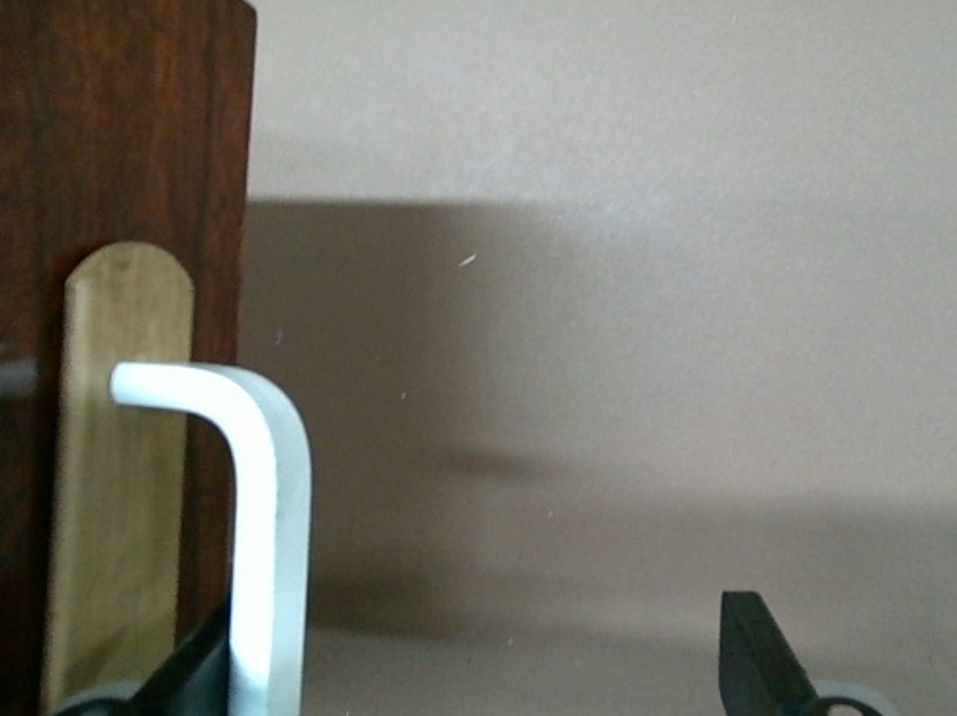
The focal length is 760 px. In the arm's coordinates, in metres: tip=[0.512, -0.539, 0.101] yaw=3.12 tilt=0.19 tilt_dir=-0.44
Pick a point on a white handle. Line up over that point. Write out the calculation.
White handle: at (253, 411)
Going straight down, the gripper lands at: (574, 498)
Gap right in the picture ≈ -0.032 m
Gap up in the picture ≈ 0.050 m
Picture right, in the arm's axes = (cos(yaw), sin(yaw)) = (cos(3.12), sin(3.12)) = (-1.000, 0.022)
Picture up, in the arm's axes = (-sin(yaw), cos(yaw)) = (-0.022, -1.000)
Move = gap right × picture right + gap up × picture up = -0.032 × (-1.000, 0.022) + 0.050 × (-0.022, -1.000) = (0.031, -0.051) m
Goal = tip + move = (0.512, -0.539) + (0.031, -0.051) = (0.543, -0.590) m
Distance to move = √(0.031² + (-0.051)²) = 0.060 m
Lined up before the move (within 0.02 m)? 0.060 ≥ 0.02, so no
